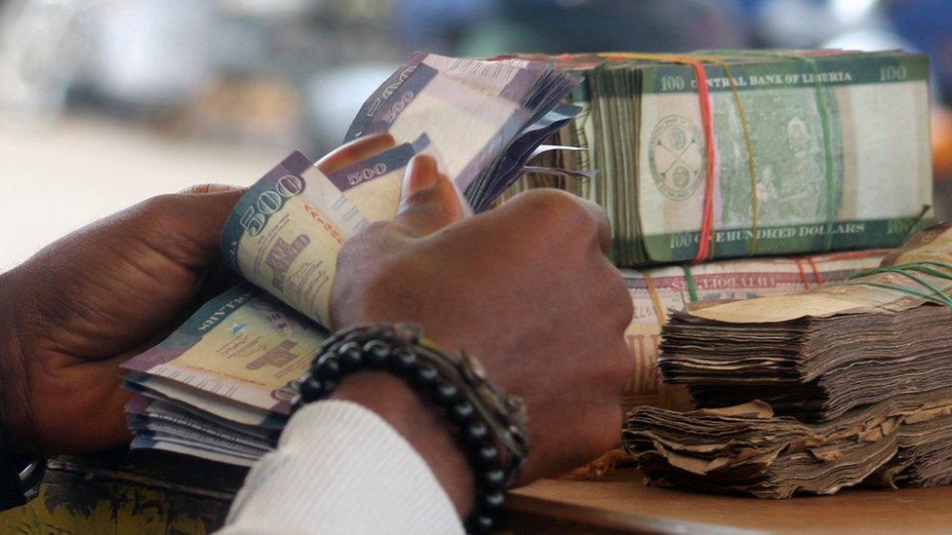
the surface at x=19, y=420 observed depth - 753 mm
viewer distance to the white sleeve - 603 mm
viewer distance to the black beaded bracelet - 620 mm
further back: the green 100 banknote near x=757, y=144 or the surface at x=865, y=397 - the green 100 banknote near x=757, y=144
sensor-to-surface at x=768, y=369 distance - 756 mm
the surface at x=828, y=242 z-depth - 917 mm
